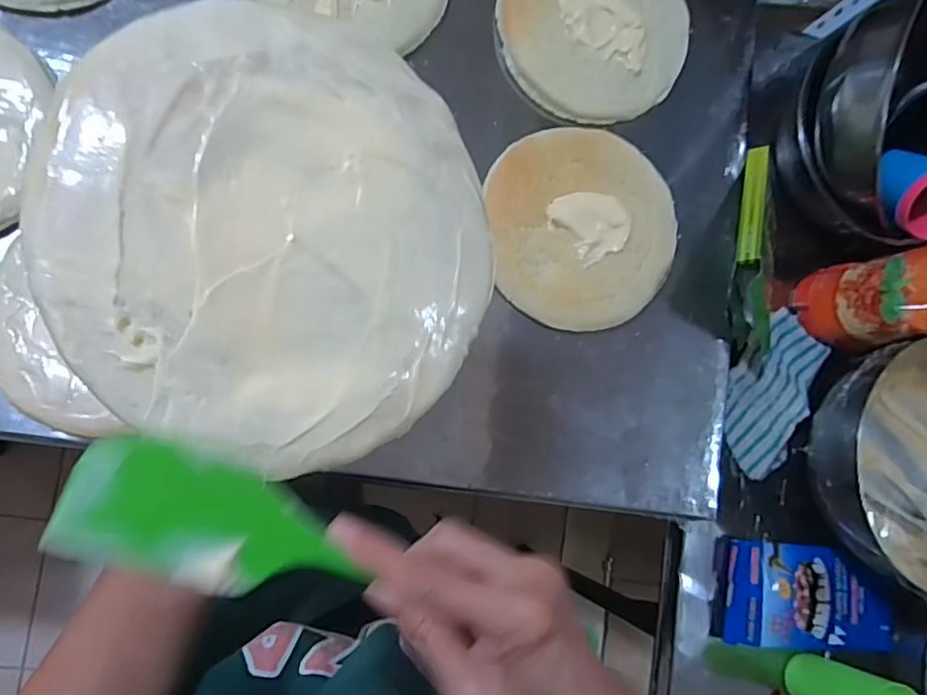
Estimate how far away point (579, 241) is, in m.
0.552
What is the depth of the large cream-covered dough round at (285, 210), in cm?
25.1
